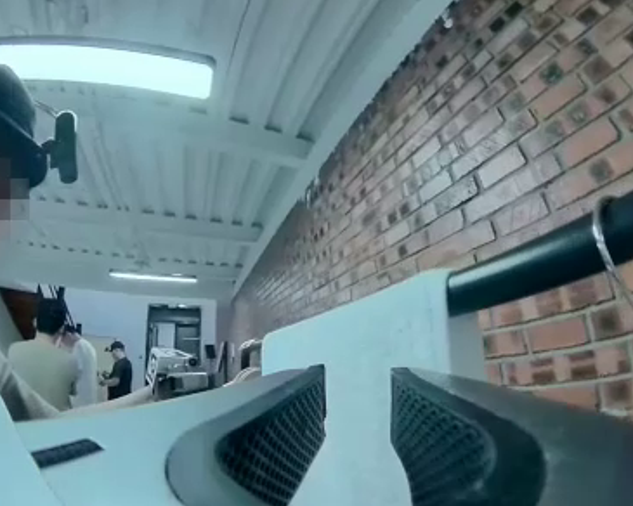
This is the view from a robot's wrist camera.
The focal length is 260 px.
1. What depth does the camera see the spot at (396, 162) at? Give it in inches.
31.9 in
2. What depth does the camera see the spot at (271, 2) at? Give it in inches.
36.0 in
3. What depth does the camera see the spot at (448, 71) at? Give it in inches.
23.8 in
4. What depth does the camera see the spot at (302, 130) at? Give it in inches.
67.0 in
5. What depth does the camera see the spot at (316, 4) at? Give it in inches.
36.6 in
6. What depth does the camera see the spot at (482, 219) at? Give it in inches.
20.2 in
